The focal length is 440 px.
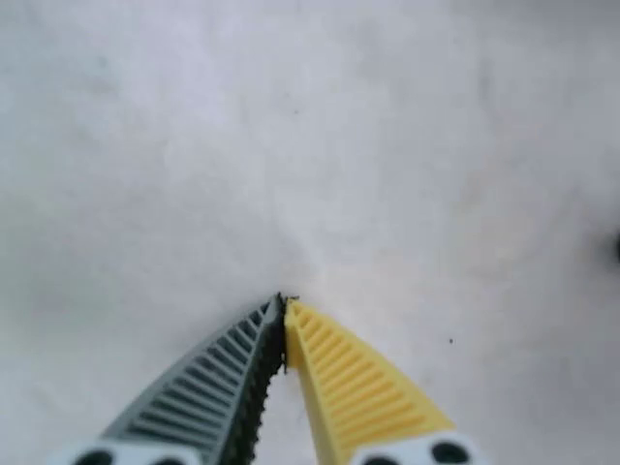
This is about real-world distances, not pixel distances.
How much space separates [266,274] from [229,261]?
0.036ft

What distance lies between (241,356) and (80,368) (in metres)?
0.060

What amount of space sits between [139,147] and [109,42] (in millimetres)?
25

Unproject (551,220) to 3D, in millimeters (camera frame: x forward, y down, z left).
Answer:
(115, -4, -63)

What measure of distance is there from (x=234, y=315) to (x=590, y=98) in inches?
4.24

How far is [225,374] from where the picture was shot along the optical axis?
95 mm

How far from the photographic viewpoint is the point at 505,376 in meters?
0.128

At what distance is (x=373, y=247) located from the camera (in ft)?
0.384

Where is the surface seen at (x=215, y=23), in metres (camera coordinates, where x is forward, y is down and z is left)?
(0.103, -0.049, 0.022)

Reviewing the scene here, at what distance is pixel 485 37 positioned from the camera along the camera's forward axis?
0.104 metres

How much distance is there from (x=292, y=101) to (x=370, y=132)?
2.1 centimetres

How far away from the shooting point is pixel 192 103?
0.108m

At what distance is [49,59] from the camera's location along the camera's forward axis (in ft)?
0.343

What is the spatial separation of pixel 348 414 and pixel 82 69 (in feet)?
0.323

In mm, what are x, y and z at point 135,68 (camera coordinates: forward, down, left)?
(105, -40, 42)

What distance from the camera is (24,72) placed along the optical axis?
0.105 metres

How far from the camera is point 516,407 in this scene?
0.132 metres

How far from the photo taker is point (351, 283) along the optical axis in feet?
0.393
